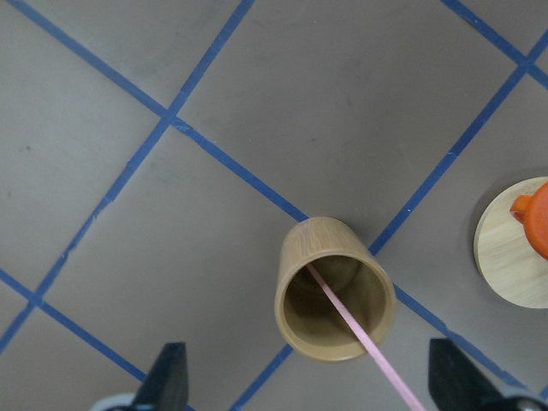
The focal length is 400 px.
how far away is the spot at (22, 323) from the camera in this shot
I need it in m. 0.416
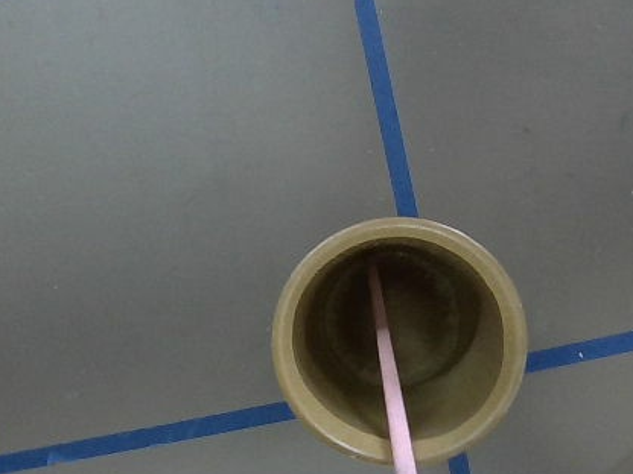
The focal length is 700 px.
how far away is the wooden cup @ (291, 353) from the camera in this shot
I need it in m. 0.229
